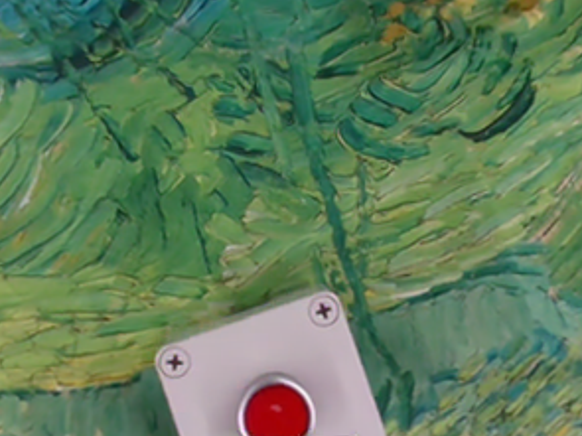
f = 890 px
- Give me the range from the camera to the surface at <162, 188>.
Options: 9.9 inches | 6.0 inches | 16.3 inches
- 16.3 inches
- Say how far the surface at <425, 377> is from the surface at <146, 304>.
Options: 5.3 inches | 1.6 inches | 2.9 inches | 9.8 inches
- 5.3 inches
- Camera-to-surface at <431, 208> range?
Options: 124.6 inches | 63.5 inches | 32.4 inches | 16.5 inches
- 16.5 inches
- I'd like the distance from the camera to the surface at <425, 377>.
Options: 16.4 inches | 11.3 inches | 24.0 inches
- 16.4 inches
